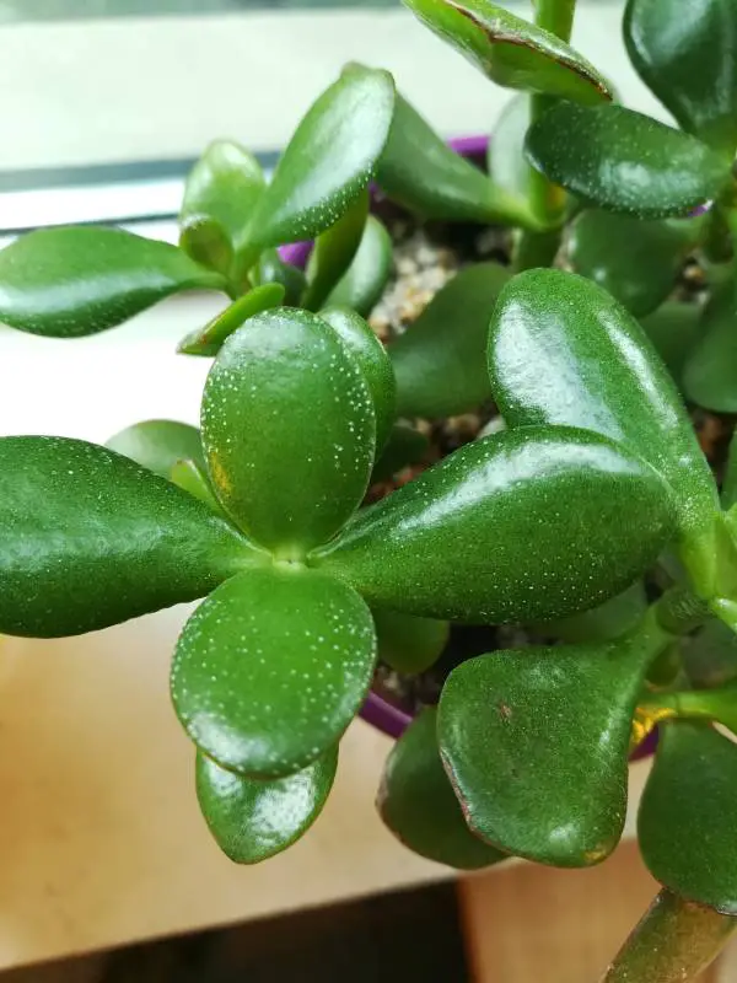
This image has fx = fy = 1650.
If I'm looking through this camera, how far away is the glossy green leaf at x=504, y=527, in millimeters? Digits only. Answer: 215
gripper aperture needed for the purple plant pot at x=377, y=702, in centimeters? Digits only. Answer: 10.8
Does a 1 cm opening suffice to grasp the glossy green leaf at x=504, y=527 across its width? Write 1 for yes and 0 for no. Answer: 0
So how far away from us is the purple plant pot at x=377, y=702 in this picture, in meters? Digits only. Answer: 0.290
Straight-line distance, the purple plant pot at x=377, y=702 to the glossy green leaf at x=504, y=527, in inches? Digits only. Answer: 3.3
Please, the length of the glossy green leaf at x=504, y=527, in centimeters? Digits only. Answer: 4.7
